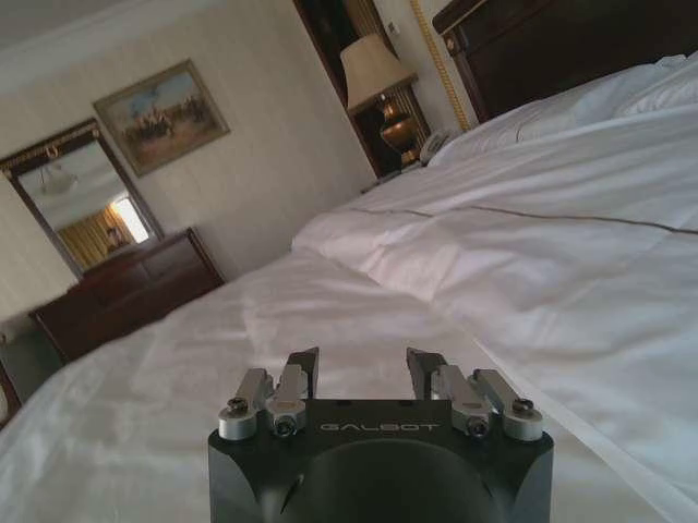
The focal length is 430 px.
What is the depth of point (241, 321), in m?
0.99
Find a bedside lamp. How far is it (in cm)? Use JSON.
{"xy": [376, 71], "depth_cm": 227.9}
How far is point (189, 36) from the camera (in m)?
3.29
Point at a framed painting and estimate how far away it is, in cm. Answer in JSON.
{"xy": [161, 104], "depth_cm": 328.7}
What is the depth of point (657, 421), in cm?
23.9
